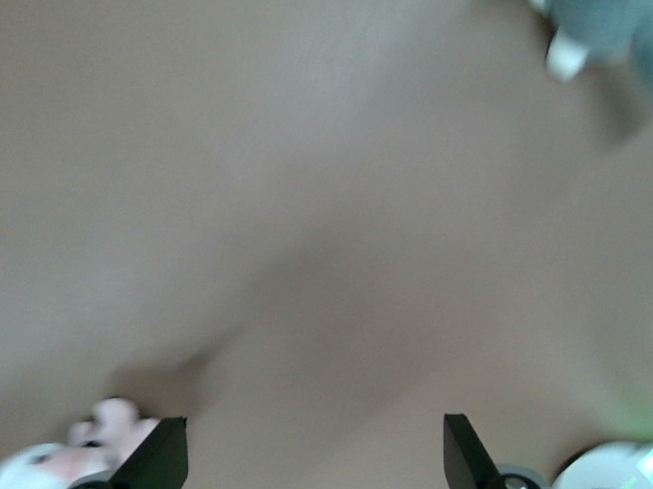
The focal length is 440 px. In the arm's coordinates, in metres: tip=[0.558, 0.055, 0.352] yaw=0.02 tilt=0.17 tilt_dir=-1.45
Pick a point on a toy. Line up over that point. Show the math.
Toy: at (602, 26)
Where the gripper would land: (325, 227)
Offset right in the image ≈ 0.256 m
Offset up in the image ≈ 0.197 m
Image right, in the arm's axes = (cos(yaw), sin(yaw)) = (cos(0.02), sin(0.02)) = (1.000, 0.020)
Image up, in the arm's axes = (-sin(yaw), cos(yaw)) = (-0.020, 1.000)
Move = offset right * image right + offset up * image up = 0.256 * (1.000, 0.020) + 0.197 * (-0.020, 1.000) = (0.252, 0.202) m
New position = tip + move = (0.558, 0.055) + (0.252, 0.202) = (0.810, 0.257) m
Length of the move = sqrt(0.252^2 + 0.202^2) = 0.323 m
Lined up before moving (within 0.02 m)? 0.323 >= 0.02, so no
